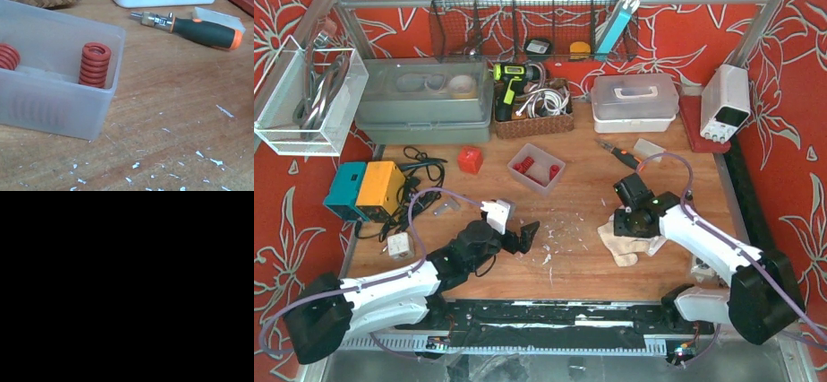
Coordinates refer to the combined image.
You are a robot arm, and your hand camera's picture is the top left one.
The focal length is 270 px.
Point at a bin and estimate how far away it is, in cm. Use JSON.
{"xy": [23, 105], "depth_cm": 22.7}
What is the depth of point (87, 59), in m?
0.27
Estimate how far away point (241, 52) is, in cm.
47.8
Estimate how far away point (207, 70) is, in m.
0.41
